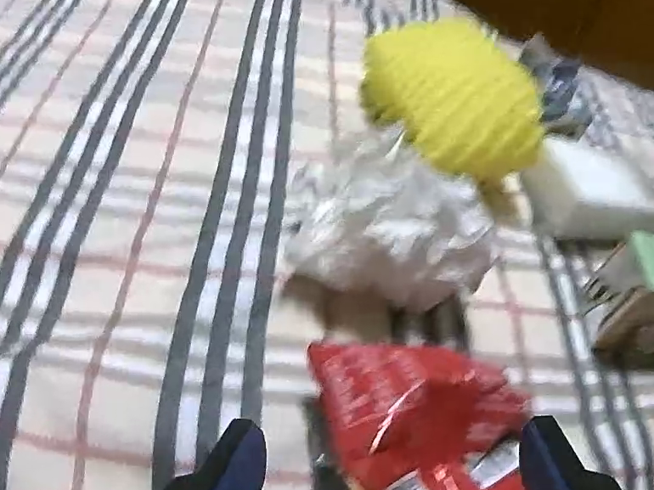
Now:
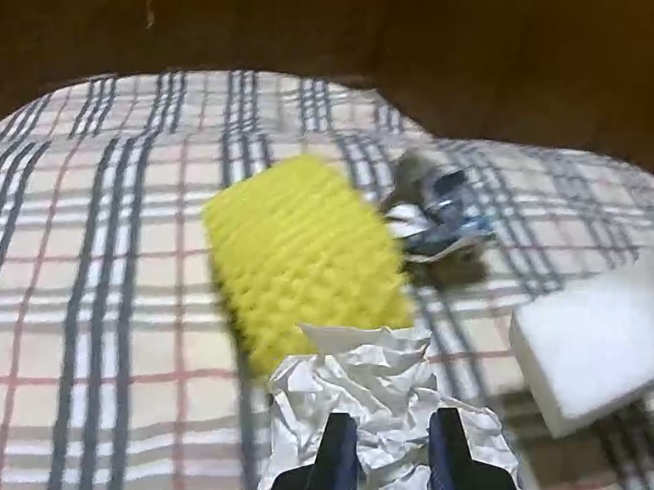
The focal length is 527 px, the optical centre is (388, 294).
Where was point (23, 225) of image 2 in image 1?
[180, 35]
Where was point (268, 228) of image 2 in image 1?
[434, 57]
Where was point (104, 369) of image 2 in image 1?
[265, 145]
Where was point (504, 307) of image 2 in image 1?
hidden
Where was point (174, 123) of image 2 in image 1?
[297, 0]
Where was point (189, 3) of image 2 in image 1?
out of view
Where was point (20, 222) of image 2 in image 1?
[178, 33]
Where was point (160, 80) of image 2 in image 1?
out of view
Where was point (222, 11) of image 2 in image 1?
out of view
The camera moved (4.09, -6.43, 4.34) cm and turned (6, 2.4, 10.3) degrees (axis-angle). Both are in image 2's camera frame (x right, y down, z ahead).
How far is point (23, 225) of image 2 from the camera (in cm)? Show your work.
Same point in image 1: (180, 35)
Lens distortion: too large to triangulate
Depth by eye ≈ 23.9 cm
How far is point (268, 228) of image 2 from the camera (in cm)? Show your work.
Same point in image 1: (434, 57)
Lens distortion: too large to triangulate
Depth by eye ≈ 20.4 cm
